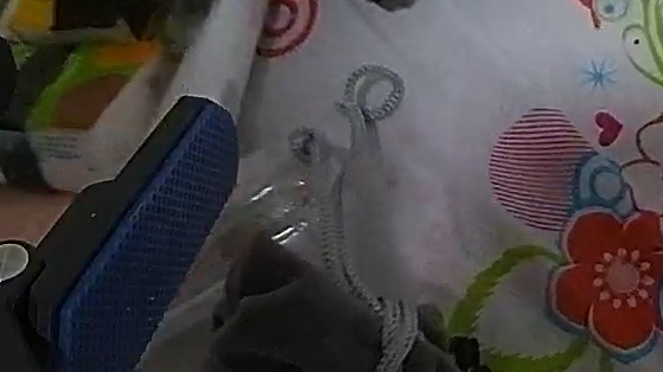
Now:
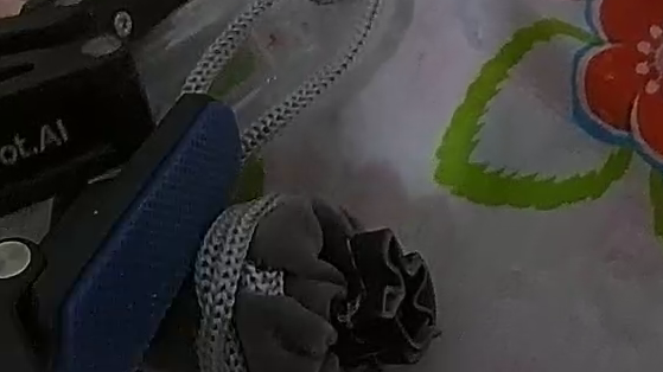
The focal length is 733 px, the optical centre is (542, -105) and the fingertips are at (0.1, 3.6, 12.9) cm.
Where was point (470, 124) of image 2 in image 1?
[469, 315]
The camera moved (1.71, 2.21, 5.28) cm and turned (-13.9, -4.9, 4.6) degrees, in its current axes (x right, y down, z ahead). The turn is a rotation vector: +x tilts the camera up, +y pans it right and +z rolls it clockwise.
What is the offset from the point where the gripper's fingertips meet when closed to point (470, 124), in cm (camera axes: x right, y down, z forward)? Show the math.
Same point in image 1: (469, 315)
Lens distortion: noticeable, but triangulation still works here
With the camera's turn undone = (469, 315) rotated by (13.9, 4.9, -4.6) degrees = (560, 105)
Parallax in x = 560 − 470 = 90 px
Pixels from centre = 560 − 542 = 18 px
Depth = (focal length × move right − pixels from centre × move ahead) ÷ parallax = (733 × 1.71 − 18 × 5.28) ÷ 90 = (1253.43 − 95.04) ÷ 90 = 1158.39 ÷ 90 = 12.9 cm
Right of the camera ≈ -1.3 cm
Down from the camera ≈ 4.2 cm
Offset = (right, down, depth) − fingertips = (-1.3, 4.2, 12.9) − (0.1, 3.6, 12.9) = (-1.4, 0.6, 0.0) cm
If I closed now, would that point be between the fingertips? yes
